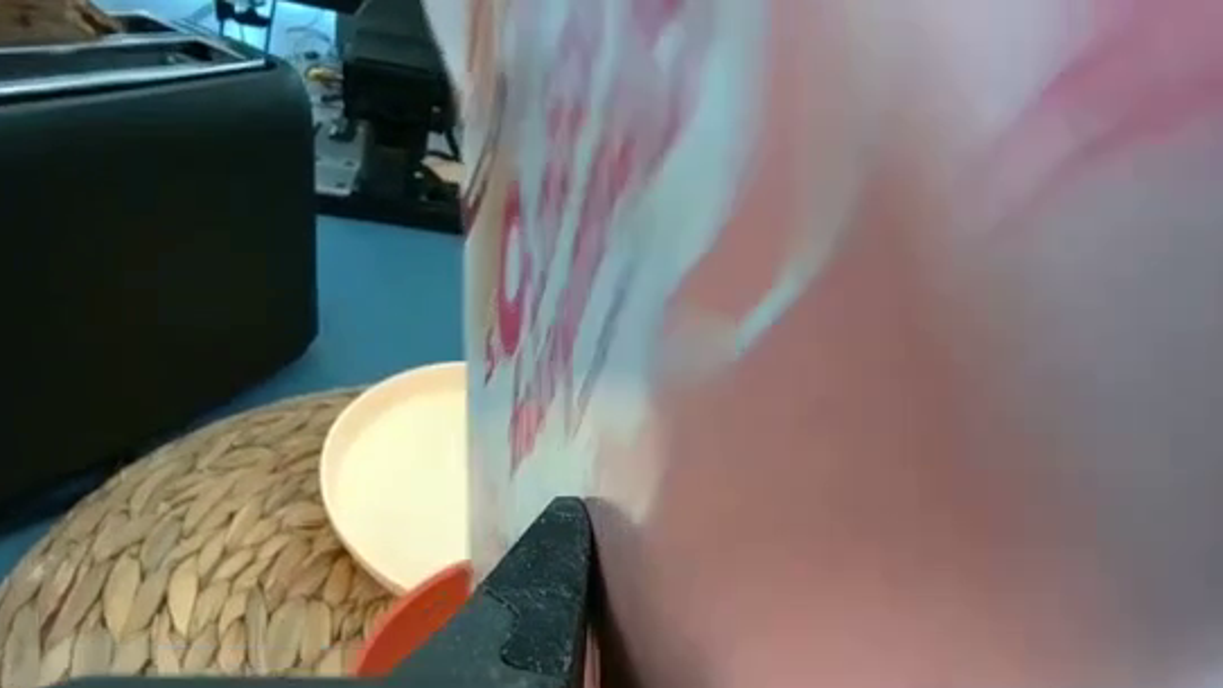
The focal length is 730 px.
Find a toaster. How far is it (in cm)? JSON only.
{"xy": [48, 251], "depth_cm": 28.5}
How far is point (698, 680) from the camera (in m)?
0.063
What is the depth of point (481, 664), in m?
0.061
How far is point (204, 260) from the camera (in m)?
0.350
